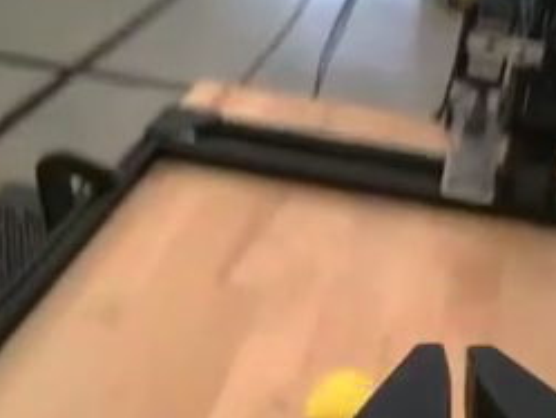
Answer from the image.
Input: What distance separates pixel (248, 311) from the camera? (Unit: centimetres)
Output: 56.1 centimeters
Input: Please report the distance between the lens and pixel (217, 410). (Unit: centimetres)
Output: 48.3 centimeters
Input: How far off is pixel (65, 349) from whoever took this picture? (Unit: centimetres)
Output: 52.9 centimeters
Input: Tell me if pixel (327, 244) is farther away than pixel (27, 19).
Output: Nope
